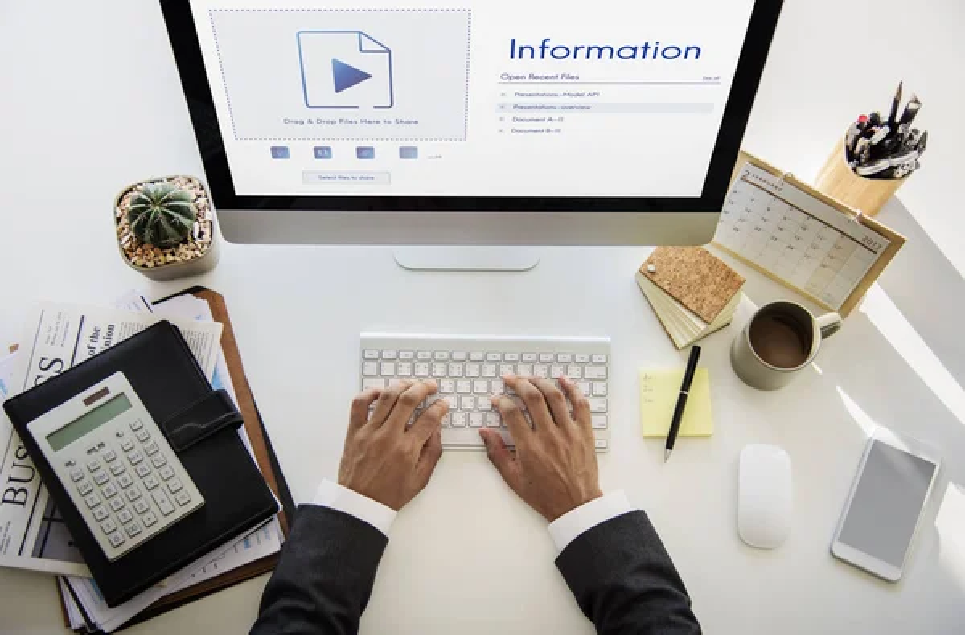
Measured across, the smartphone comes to 81 millimeters.
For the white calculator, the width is 114 millimeters.
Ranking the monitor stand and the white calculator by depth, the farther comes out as the monitor stand.
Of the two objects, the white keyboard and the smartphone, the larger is the white keyboard.
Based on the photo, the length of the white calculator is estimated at 166 millimeters.
